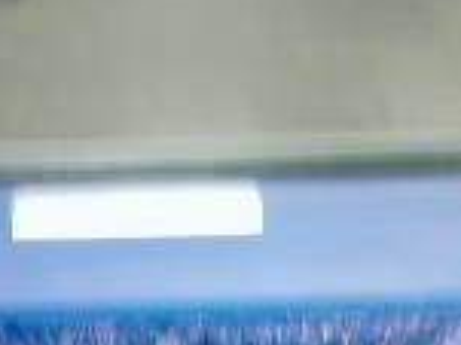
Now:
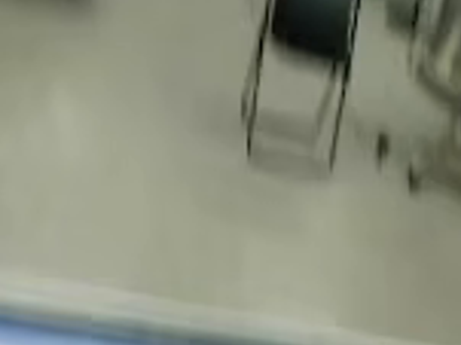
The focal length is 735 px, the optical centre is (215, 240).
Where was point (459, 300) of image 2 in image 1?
out of view
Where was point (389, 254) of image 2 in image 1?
out of view
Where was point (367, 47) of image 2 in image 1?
out of view
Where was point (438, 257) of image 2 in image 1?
out of view
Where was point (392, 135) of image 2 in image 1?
out of view
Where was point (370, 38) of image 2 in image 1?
out of view
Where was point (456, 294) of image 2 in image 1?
out of view
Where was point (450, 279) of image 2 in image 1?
out of view
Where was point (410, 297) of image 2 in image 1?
out of view
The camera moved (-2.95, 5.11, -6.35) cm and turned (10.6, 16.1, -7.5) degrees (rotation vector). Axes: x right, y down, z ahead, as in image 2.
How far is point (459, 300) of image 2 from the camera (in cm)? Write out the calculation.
Match in image 1: out of view, so can't triangulate
Depth by eye ≈ 99.3 cm
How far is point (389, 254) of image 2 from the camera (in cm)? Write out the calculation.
Match in image 1: out of view, so can't triangulate
Depth by eye ≈ 103.5 cm
